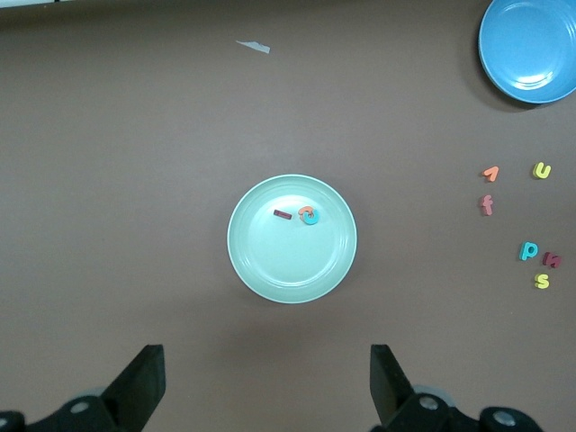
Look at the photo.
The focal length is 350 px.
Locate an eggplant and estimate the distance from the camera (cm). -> There isn't an eggplant in this view.
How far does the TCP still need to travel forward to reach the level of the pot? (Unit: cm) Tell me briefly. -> I don't see the pot anywhere in the frame.
Can you see the green plate? Reply YES or NO. -> YES.
